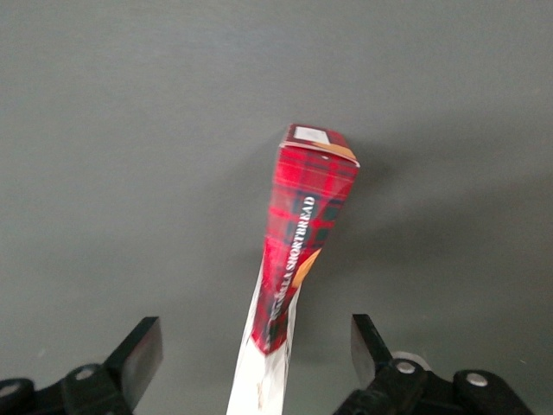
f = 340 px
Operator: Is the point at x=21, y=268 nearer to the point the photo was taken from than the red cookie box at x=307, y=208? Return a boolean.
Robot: False
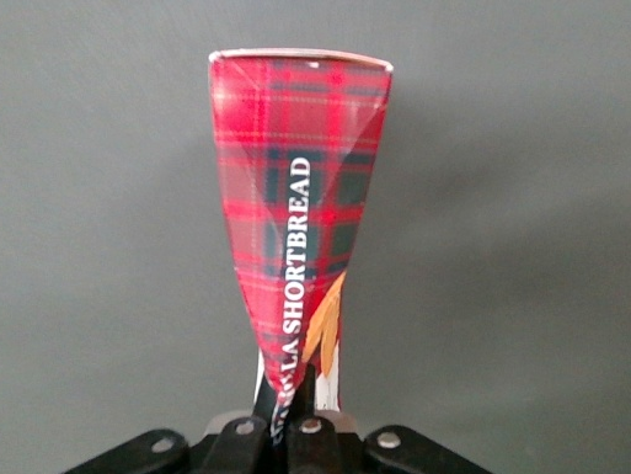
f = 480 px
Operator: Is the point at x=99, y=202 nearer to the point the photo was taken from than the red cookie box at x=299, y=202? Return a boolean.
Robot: False
